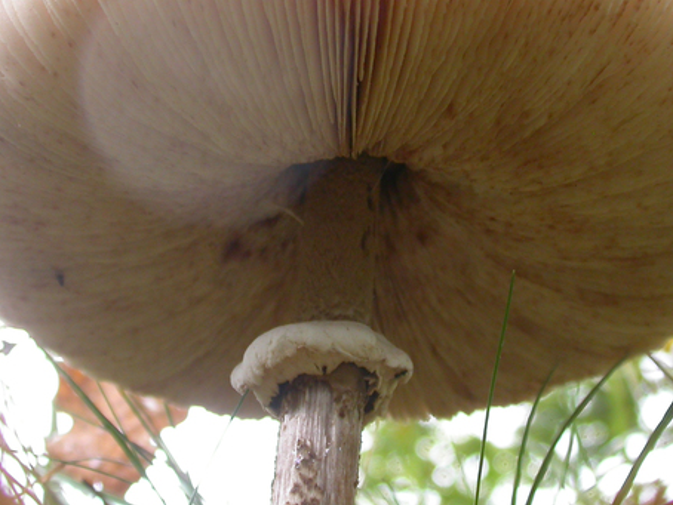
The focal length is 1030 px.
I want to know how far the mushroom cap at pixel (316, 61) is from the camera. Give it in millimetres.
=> Its depth is about 175 millimeters.
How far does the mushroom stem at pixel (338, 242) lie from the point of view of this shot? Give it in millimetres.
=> I'd estimate 212 millimeters.
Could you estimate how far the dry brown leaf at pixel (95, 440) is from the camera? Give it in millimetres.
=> Its depth is about 285 millimeters.
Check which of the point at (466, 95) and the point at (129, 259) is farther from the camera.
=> The point at (129, 259) is further.
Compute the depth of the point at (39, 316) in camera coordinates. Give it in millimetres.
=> 237 millimeters from the camera.
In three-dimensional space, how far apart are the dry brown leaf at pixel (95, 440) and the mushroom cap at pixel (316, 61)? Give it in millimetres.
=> About 155 millimeters.
